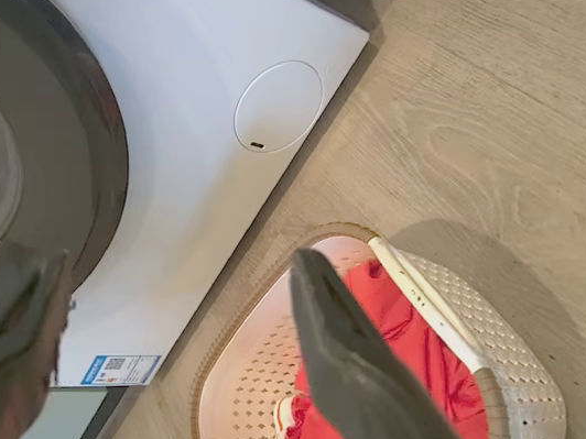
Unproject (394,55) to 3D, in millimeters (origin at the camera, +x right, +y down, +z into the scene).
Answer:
(112, -186, 639)

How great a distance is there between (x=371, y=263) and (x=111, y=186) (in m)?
0.255

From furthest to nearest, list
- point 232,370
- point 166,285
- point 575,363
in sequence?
1. point 166,285
2. point 232,370
3. point 575,363

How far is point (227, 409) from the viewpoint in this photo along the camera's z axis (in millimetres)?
564

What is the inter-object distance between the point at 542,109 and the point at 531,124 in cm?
1.5

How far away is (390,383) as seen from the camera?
82 millimetres

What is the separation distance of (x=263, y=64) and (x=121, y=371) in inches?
19.51

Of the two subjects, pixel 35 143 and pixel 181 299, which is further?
pixel 181 299

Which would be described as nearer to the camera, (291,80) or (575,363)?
(575,363)

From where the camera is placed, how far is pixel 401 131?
2.020 ft

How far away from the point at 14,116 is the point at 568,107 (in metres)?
0.475

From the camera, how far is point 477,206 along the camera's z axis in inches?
21.34

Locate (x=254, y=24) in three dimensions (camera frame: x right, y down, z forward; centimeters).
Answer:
(-3.7, -19.6, 54.0)

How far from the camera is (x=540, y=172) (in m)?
0.507

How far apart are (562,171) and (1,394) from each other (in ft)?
1.627

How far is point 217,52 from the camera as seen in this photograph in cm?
53.5

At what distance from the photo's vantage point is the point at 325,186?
68.2 centimetres

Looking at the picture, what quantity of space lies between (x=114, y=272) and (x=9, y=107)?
26.9 cm

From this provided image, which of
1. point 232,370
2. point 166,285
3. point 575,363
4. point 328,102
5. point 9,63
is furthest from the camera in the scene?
point 166,285

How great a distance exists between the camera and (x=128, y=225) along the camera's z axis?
612 mm

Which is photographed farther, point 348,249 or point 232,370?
point 232,370

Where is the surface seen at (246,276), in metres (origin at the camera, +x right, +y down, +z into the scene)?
(-0.066, 0.078, 0.760)

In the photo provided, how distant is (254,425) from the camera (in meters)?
0.576
